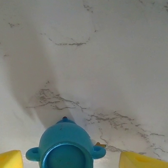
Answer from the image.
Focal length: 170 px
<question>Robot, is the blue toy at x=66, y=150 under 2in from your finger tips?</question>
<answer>yes</answer>
